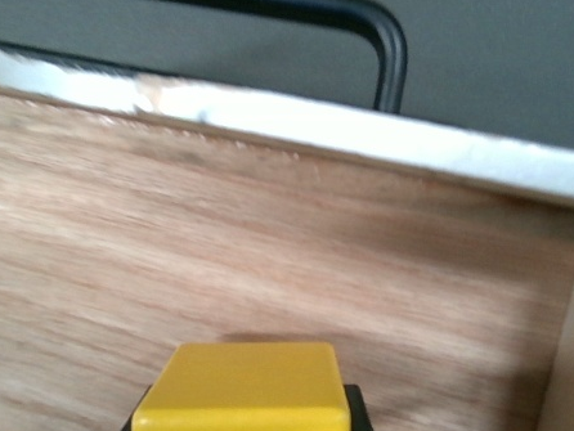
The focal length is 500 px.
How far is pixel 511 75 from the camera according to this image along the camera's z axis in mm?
261

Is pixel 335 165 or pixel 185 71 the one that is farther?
pixel 185 71

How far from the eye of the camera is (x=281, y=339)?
0.575ft

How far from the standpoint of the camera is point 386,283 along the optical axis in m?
0.17

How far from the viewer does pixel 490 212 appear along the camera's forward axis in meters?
0.17

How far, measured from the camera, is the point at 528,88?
26.1 cm

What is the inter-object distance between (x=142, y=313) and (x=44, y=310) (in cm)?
3.7

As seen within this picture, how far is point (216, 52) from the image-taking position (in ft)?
0.89

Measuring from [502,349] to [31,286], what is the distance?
0.17m

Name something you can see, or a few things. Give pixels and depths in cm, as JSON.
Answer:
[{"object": "brown drawer floor", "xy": [120, 254], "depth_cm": 17.5}]

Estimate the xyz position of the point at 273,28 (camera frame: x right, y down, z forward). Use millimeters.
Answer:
(-7, -98, 266)

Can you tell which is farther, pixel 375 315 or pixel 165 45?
pixel 165 45

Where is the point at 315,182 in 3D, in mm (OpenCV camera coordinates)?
(10, -11, 170)

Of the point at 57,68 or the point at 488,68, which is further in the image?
the point at 488,68

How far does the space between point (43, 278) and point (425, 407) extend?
0.475ft

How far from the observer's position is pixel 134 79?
0.356ft

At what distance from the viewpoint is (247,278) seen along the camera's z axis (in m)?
0.17
